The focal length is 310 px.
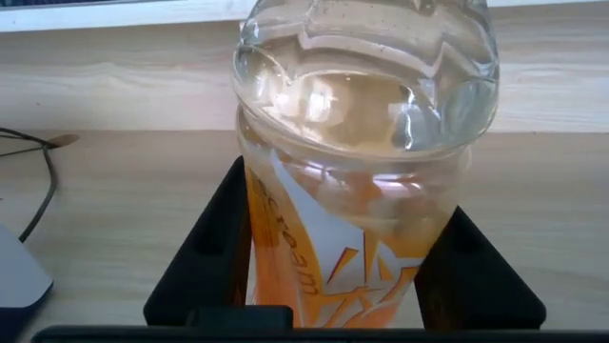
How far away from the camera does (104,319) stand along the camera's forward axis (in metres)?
0.218

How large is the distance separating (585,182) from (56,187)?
57.0 centimetres

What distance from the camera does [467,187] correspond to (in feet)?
1.026

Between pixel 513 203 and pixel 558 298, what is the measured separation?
0.323ft

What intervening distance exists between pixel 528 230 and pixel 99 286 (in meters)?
0.348

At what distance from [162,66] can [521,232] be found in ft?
1.486

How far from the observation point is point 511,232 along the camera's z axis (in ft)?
0.844

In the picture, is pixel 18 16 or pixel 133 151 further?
pixel 133 151

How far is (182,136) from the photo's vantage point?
1.495 ft

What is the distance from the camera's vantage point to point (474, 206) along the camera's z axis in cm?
28.8

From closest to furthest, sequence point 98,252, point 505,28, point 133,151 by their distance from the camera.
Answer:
point 98,252 < point 505,28 < point 133,151

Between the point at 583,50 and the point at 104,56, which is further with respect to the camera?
the point at 104,56

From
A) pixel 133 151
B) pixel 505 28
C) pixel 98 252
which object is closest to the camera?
pixel 98 252

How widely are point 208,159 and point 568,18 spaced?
0.426 meters

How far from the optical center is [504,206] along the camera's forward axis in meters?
0.284

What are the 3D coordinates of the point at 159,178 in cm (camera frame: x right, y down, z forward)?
(-16.8, 0.9, 36.5)

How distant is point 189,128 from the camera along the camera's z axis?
0.473m

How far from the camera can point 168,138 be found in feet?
1.487

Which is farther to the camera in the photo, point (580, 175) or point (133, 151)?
point (133, 151)

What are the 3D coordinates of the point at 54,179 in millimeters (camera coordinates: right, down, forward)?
(-303, 11, 380)

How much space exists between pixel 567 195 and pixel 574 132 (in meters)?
0.154

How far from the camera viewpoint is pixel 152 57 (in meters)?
0.422

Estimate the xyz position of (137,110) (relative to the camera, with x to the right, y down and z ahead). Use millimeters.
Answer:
(-251, -92, 473)
